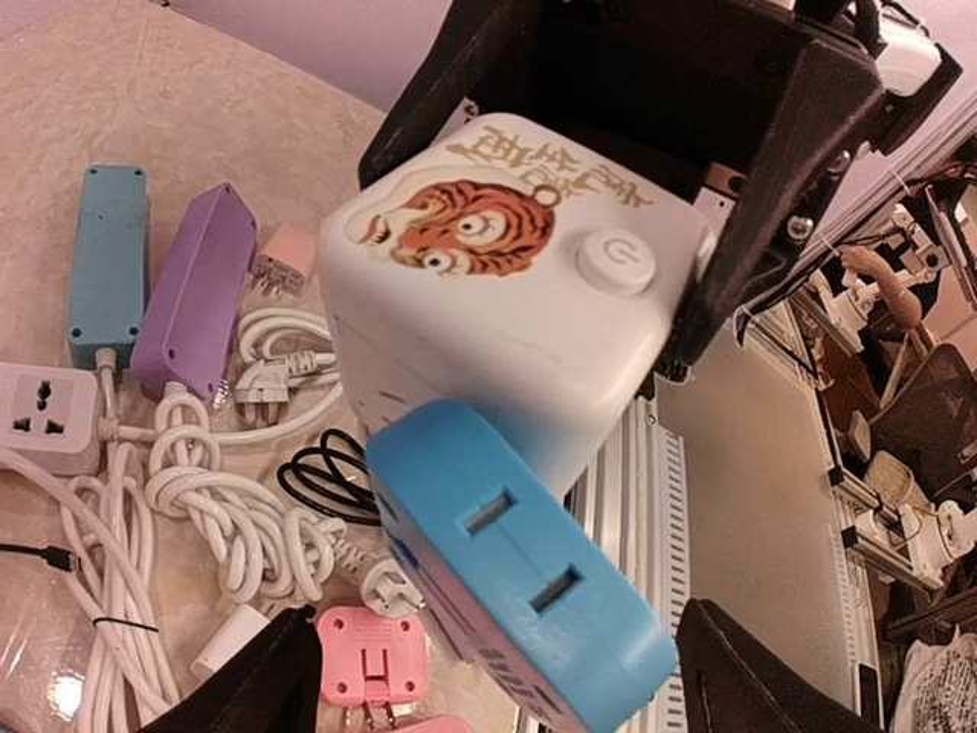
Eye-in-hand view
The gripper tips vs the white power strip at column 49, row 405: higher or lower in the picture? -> lower
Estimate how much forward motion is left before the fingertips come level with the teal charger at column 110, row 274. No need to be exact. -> 21 centimeters
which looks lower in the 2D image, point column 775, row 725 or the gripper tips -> point column 775, row 725
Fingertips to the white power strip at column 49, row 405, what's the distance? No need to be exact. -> 26 centimeters
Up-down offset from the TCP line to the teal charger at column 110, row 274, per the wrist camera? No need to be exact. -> 2 centimeters up
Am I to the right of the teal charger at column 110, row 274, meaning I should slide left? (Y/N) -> Y
